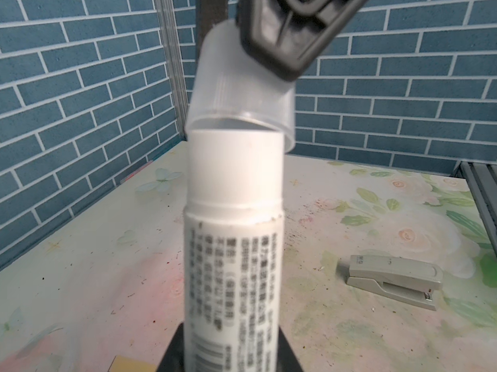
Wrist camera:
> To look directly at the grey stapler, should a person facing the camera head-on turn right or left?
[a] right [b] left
b
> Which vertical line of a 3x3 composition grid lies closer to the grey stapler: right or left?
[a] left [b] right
b
